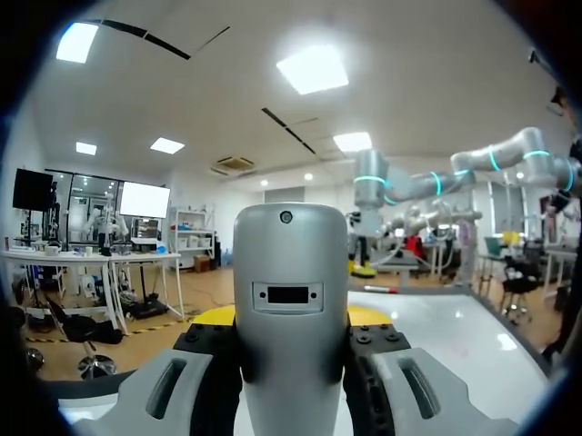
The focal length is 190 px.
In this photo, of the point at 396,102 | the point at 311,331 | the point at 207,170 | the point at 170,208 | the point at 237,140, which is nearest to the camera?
the point at 311,331

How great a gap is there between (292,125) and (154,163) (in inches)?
136.07

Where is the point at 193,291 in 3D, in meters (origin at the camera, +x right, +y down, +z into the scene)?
(-1.664, 1.080, 2.691)

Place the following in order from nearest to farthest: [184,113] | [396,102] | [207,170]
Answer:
1. [396,102]
2. [184,113]
3. [207,170]

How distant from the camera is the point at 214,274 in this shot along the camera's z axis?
13.041ft

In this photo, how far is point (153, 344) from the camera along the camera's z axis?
1.065 m

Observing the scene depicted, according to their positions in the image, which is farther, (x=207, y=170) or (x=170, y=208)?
(x=207, y=170)

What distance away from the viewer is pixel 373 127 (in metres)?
2.619

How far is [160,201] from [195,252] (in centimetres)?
300.9

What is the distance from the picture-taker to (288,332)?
0.066 m

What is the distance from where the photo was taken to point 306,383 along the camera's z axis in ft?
0.205

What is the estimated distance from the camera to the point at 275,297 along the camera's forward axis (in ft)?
0.227

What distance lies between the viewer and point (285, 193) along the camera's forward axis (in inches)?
227.47

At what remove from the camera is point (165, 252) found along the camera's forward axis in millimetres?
1627

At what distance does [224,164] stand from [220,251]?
2333mm

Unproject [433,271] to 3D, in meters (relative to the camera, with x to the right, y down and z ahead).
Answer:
(3.189, 1.073, 3.541)

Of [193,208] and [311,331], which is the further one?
[193,208]

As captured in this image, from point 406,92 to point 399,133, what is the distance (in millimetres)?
1056

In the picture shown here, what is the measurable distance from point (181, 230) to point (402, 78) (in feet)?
16.174

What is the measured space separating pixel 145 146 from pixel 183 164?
4.146 ft

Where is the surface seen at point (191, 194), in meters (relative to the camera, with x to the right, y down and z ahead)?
(-2.748, -0.795, 4.524)

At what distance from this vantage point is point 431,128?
2.243 metres
